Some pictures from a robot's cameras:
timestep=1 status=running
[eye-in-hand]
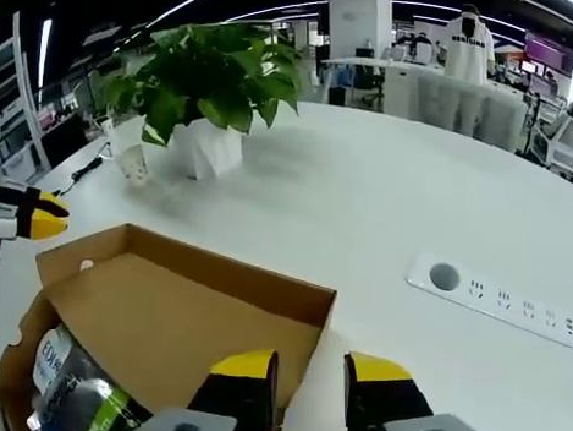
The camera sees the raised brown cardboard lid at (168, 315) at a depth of 211 mm.
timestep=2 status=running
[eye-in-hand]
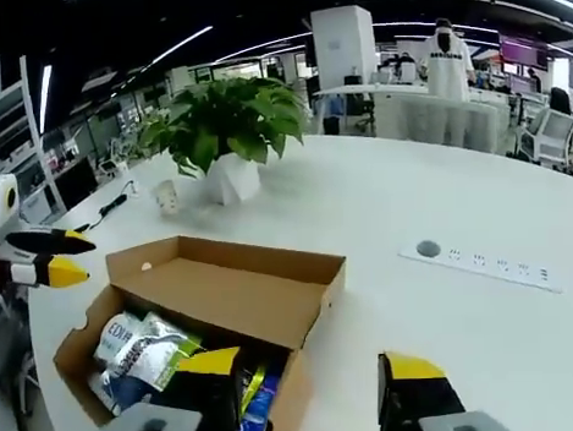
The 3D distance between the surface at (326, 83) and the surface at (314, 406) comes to 5577 mm.
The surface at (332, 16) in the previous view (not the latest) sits 3927 mm from the camera.
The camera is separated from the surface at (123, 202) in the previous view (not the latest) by 481 mm.
